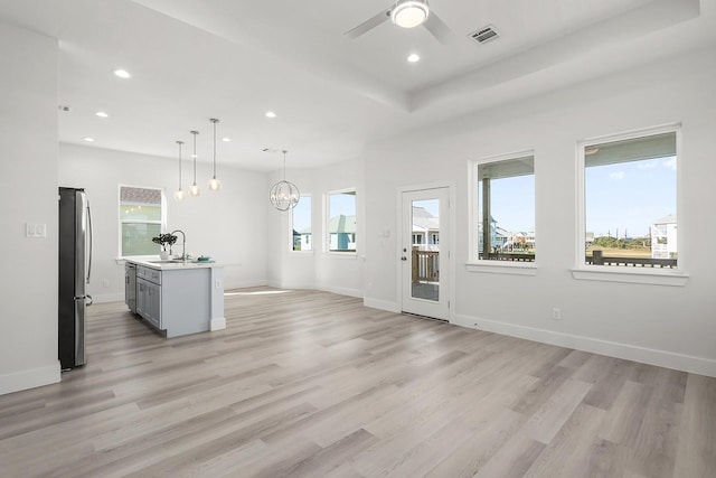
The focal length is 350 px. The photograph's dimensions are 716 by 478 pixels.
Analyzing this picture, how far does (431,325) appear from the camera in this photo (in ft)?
16.5

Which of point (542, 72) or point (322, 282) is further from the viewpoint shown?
point (322, 282)

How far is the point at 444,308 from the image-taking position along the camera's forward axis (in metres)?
5.21

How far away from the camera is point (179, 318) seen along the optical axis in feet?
14.8

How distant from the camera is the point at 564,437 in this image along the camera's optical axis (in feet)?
7.29

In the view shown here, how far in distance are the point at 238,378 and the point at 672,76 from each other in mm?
4993

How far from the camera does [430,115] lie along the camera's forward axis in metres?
4.94

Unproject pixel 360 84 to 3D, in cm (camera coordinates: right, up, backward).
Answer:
(3, 187, -421)

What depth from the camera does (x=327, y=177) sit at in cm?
846

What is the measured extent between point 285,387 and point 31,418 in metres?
1.74

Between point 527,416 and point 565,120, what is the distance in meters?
3.28

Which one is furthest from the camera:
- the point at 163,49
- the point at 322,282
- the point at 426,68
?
the point at 322,282

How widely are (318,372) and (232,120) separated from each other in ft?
12.7

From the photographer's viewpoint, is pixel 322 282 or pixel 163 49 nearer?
pixel 163 49

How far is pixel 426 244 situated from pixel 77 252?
435 cm

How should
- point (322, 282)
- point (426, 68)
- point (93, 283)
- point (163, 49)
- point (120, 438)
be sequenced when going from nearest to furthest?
point (120, 438)
point (163, 49)
point (426, 68)
point (93, 283)
point (322, 282)

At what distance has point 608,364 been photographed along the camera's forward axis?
3.46 meters

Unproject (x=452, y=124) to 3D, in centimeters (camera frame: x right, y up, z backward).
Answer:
(138, 166, -507)

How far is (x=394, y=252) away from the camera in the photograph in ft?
19.6

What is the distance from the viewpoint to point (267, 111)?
4836 mm

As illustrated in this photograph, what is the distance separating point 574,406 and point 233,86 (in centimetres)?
453

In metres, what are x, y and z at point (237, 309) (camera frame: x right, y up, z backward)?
(-2.11, -1.23, -6.11)

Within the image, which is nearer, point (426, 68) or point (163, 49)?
point (163, 49)
